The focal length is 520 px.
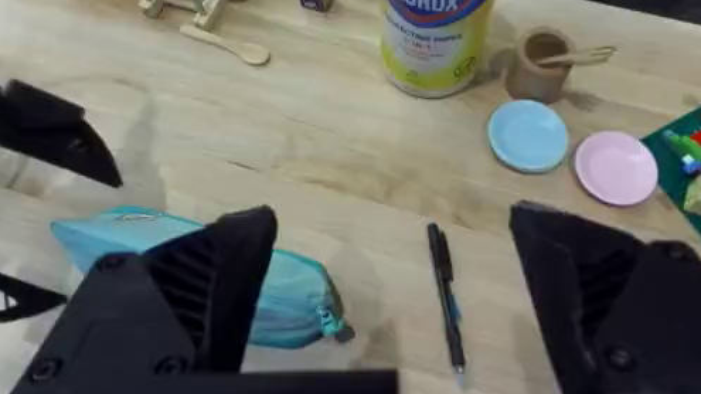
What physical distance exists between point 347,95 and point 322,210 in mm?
132

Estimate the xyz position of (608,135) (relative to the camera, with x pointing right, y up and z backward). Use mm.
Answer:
(258, 62, -499)

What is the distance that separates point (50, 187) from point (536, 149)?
480mm

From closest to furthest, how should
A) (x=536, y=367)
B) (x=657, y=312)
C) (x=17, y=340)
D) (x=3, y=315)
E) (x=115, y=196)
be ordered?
(x=657, y=312), (x=3, y=315), (x=536, y=367), (x=17, y=340), (x=115, y=196)

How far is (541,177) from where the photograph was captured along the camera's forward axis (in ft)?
1.64

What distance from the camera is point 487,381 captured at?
433 millimetres

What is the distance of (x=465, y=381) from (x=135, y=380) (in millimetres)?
373

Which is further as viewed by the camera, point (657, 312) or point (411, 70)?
point (411, 70)

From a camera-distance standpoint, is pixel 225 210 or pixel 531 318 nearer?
pixel 531 318

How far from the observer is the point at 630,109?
52.0 cm

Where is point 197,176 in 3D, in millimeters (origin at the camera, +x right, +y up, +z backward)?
(-151, 21, -526)

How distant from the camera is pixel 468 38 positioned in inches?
18.10

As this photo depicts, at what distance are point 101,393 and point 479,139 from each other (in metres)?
0.46

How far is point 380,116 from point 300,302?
0.742 ft

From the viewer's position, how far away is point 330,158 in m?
0.52

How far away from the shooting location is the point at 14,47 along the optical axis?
60.6cm

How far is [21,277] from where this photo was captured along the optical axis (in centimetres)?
50.0

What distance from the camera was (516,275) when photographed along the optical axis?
1.524ft

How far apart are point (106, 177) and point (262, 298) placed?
17.2cm

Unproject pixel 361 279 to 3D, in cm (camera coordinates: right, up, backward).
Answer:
(1.1, -7.5, -47.5)

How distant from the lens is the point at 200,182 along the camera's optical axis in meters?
0.52

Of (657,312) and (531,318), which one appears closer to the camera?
(657,312)

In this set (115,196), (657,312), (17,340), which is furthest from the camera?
(115,196)
